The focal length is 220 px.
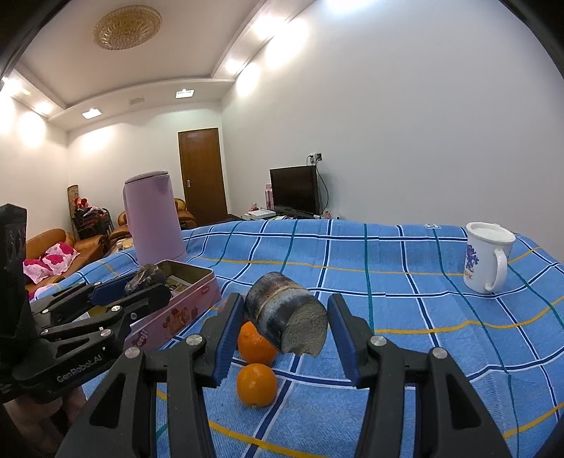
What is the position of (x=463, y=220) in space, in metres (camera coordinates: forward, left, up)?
(0.941, -1.045, 0.127)

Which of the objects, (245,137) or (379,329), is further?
(245,137)

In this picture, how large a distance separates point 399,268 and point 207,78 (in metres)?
4.142

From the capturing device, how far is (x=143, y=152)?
3.405 metres

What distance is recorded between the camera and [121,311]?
4.11 inches

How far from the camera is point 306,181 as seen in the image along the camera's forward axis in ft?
6.309

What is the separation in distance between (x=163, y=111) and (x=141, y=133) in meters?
0.653

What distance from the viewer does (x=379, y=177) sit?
55.70 inches

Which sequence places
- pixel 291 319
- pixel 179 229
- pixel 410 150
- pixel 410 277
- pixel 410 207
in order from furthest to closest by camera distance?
pixel 410 207 → pixel 410 150 → pixel 179 229 → pixel 410 277 → pixel 291 319

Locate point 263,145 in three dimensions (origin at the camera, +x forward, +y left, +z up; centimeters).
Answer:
(272.7, 28.4, 132.0)

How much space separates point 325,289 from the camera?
32.3 cm

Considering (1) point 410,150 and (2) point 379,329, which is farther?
(1) point 410,150

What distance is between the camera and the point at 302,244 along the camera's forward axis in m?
0.456

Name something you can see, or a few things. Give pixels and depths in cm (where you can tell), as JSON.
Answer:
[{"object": "mug", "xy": [488, 260]}, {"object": "cane stub", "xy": [285, 321], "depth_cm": 10.2}]

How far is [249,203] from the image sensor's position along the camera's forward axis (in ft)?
11.738

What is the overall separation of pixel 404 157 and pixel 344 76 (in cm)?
86.6

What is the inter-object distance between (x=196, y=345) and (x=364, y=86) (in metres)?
1.802

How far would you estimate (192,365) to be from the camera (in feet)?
0.210
